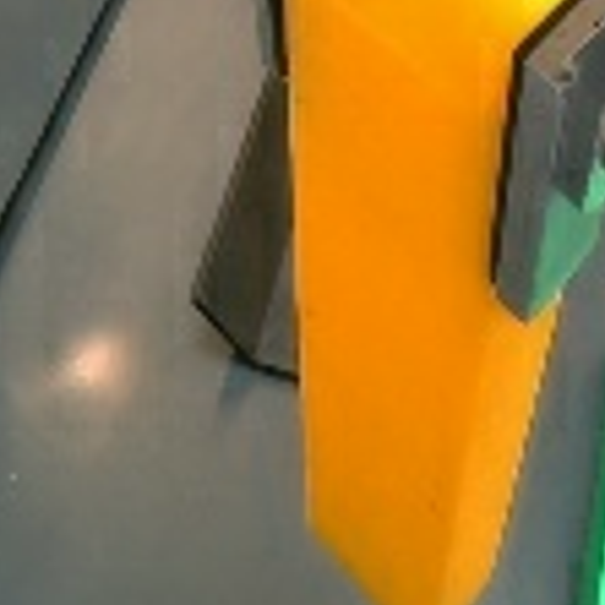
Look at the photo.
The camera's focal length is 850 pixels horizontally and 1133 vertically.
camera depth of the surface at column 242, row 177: 43.3 cm
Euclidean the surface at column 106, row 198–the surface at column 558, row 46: 39.1 cm
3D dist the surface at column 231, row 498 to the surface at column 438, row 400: 24.0 cm
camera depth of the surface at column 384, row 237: 15.9 cm
